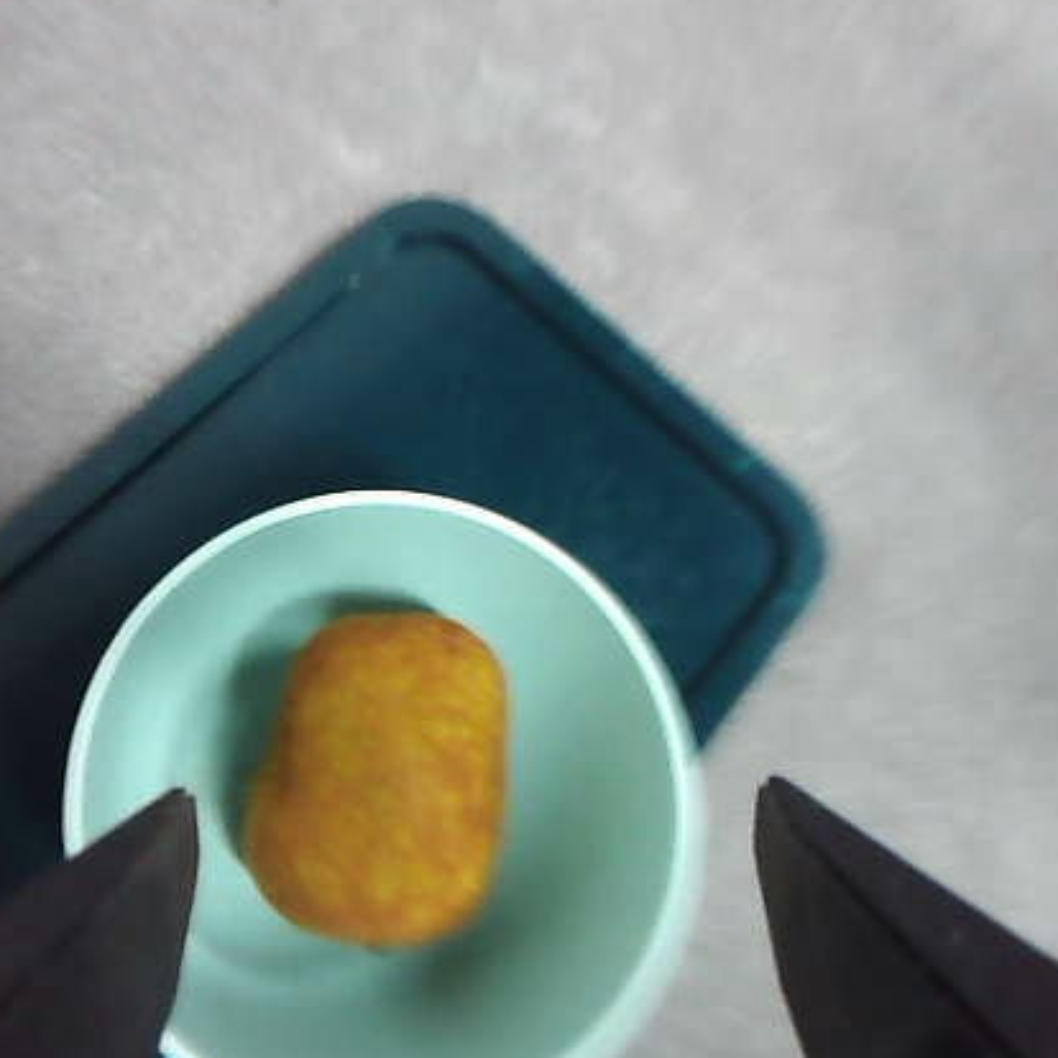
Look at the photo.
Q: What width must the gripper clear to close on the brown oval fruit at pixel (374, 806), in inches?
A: Looks like 2.0 inches.
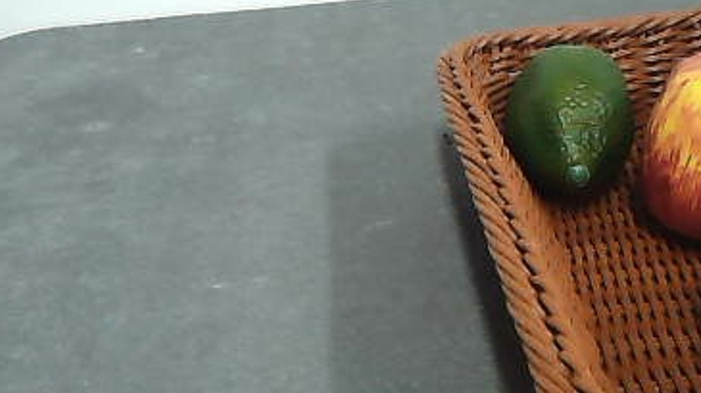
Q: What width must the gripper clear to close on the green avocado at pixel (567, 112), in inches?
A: Looks like 2.1 inches.
